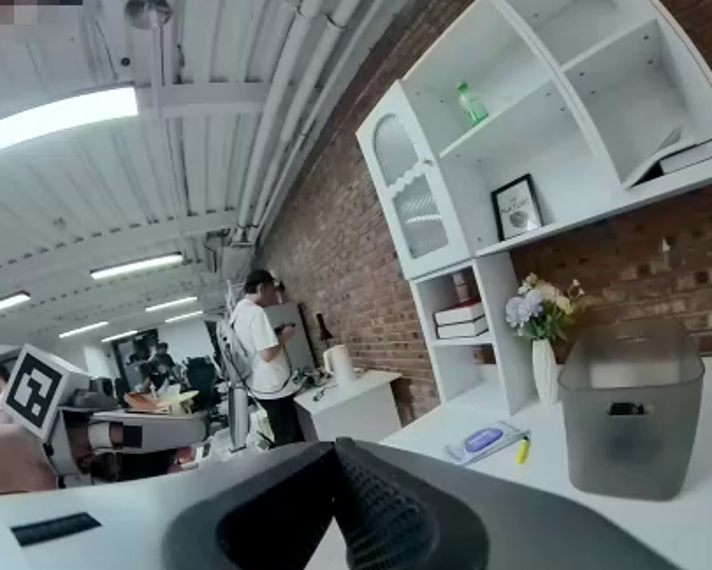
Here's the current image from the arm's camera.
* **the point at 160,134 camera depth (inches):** 63
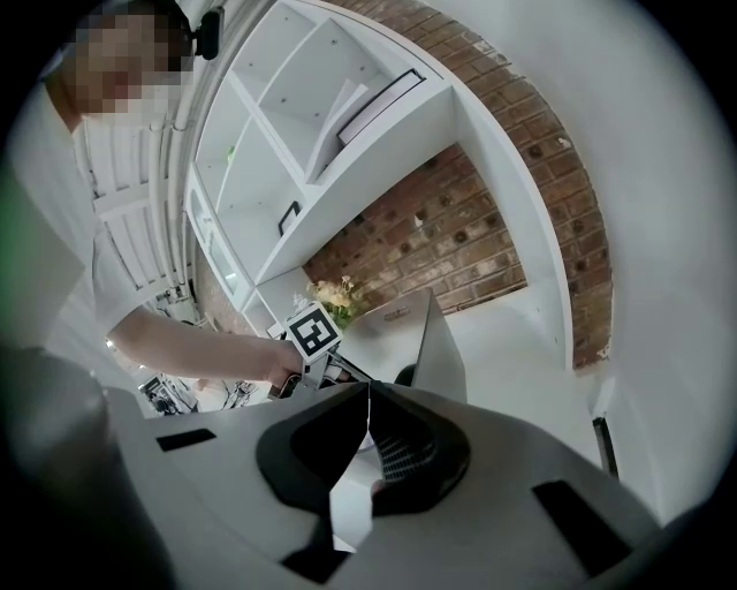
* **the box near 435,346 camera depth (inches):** 9
